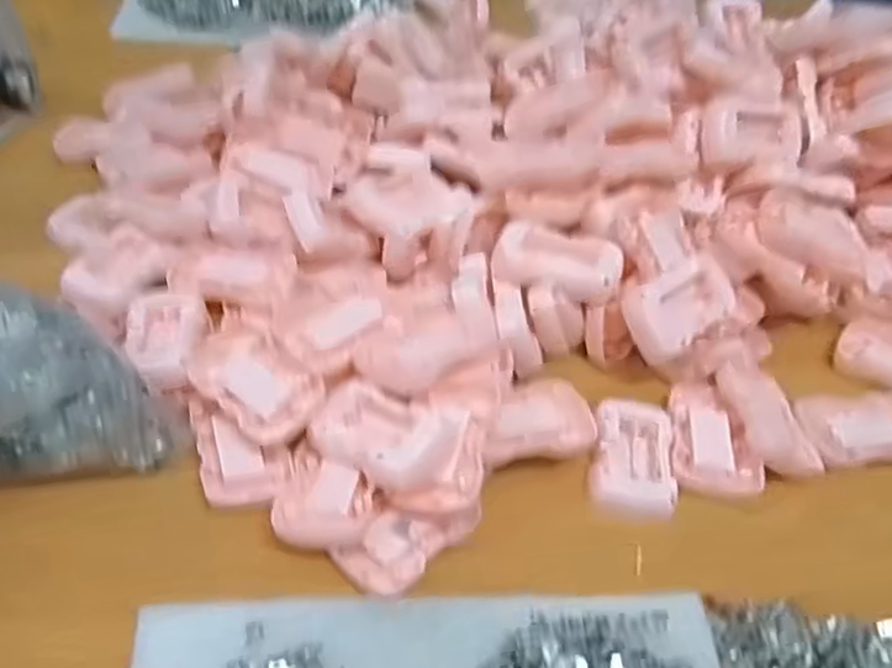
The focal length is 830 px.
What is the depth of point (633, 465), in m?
0.525
